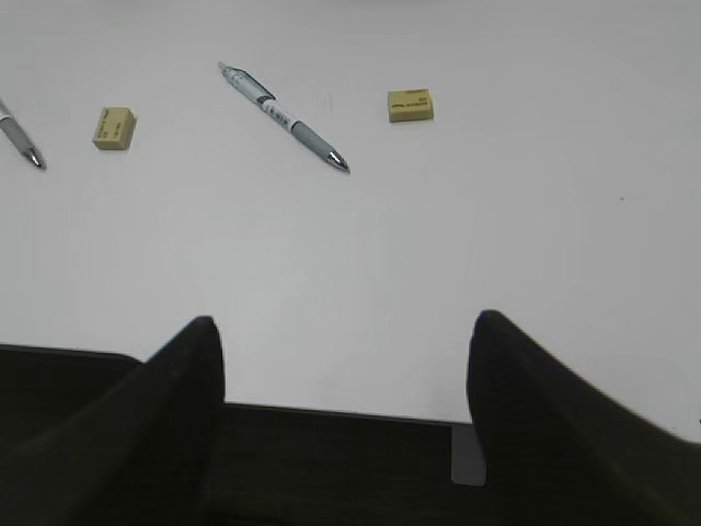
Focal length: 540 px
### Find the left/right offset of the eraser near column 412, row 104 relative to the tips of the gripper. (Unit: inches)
right 2.2

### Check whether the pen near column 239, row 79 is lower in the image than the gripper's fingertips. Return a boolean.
False

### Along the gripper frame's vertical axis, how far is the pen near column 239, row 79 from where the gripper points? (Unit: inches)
up 0.6

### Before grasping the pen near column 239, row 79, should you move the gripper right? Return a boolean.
False

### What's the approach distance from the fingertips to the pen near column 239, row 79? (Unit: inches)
13.6

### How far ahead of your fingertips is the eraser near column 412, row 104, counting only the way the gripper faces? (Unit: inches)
12.2

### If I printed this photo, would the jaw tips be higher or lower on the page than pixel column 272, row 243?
Lower

